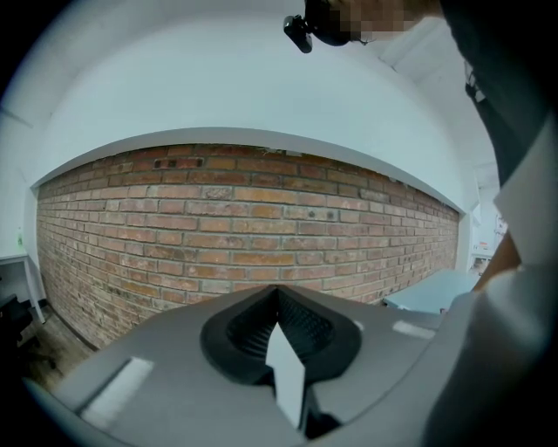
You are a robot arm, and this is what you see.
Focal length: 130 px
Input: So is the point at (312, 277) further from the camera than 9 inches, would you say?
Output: yes
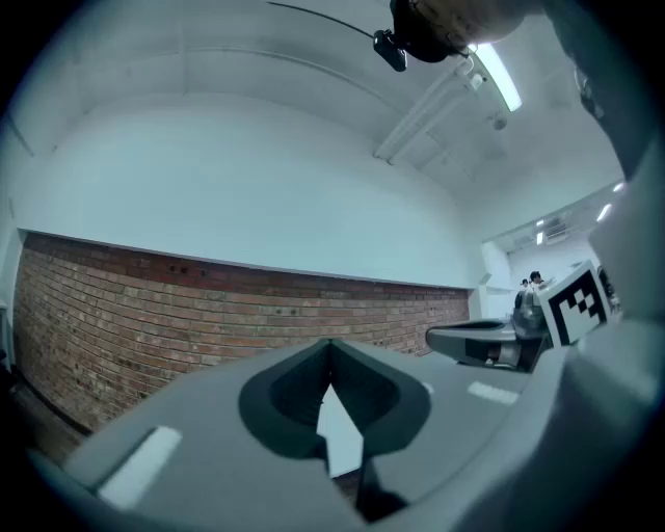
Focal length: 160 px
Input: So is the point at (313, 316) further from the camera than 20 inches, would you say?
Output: yes
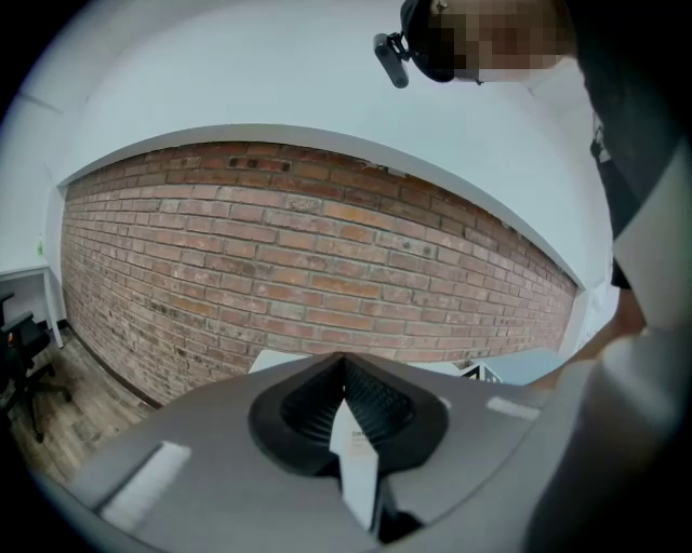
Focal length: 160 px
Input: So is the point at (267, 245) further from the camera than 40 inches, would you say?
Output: no
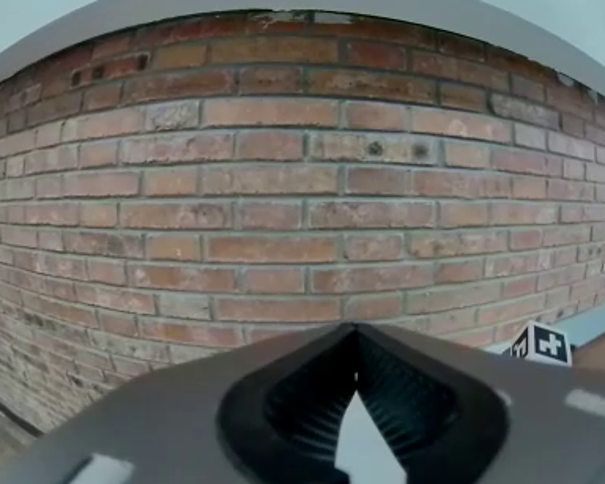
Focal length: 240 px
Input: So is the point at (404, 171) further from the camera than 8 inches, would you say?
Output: yes
